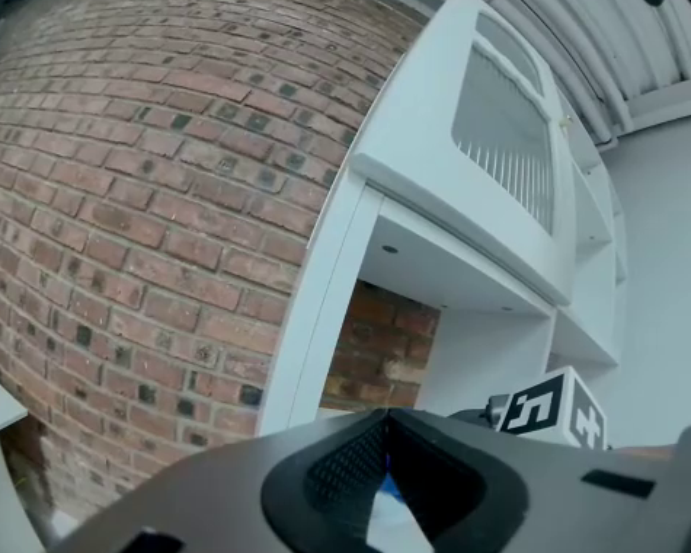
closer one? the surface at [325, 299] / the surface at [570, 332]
the surface at [325, 299]
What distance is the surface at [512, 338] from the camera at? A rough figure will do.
24 centimetres
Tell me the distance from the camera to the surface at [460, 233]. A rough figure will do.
16 centimetres
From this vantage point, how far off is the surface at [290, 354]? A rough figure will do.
12 centimetres
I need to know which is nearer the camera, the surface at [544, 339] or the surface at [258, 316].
the surface at [544, 339]
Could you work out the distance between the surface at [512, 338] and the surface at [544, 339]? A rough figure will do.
5 centimetres
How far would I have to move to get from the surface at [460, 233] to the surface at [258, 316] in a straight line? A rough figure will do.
37 centimetres
